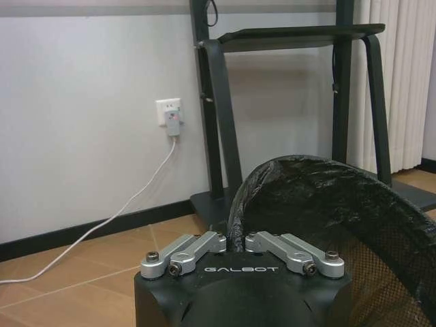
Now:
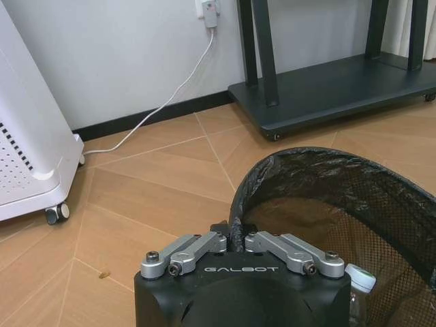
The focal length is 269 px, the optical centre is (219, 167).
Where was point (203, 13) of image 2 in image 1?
[165, 121]
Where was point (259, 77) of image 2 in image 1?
[225, 186]
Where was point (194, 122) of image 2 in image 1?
[147, 238]
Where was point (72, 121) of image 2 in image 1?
out of view
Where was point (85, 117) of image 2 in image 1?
[8, 233]
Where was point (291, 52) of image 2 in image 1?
[258, 161]
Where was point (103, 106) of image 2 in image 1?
[34, 217]
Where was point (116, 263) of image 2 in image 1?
out of view
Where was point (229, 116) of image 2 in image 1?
[190, 233]
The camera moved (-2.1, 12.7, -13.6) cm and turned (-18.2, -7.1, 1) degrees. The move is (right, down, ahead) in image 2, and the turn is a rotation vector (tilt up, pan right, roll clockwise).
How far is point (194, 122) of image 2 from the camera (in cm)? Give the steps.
Match in image 1: (147, 238)
Lens distortion: small
Corrected for the turn = (147, 238) rotated by (18.2, 7.1, -1) degrees = (184, 151)
Disparity in y = 151 - 122 = 29 px
Pixels from centre = 151 - 167 = -16 px
Depth = (focal length * move down - pixels from centre * move ahead) / disparity = (269 * 12.7 - (-16) * (-13.6)) / 29 = (3416.3 - 217.6) / 29 = 3198.7 / 29 = 110.3 cm
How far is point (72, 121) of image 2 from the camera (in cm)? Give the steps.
Match in image 1: out of view, so can't triangulate
Depth: about 105.6 cm
